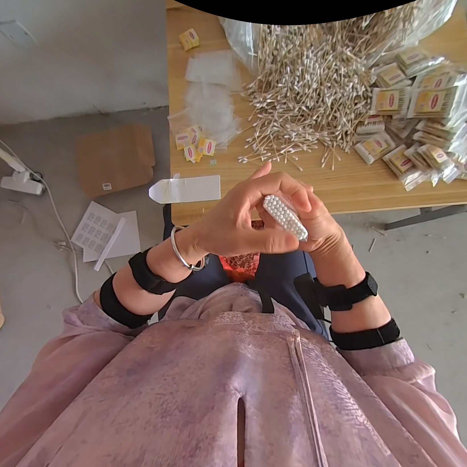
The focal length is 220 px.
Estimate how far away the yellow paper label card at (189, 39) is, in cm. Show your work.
Edges: (185, 31), (194, 48)
Physical size ≈ 5.4 cm
Size in pixels = √((194 − 185)² + (48 − 31)²) = 19 px
Distance = focal length × physical size / size in pixels = 220 × 5.4 / 19 = 62.5 cm
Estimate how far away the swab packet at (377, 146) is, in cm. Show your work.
Edges: (360, 156), (389, 136)
Physical size ≈ 8.8 cm
Size in pixels = √((389 − 360)² + (156 − 136)²) = 35 px
Distance = focal length × physical size / size in pixels = 220 × 8.8 / 35 = 55.3 cm
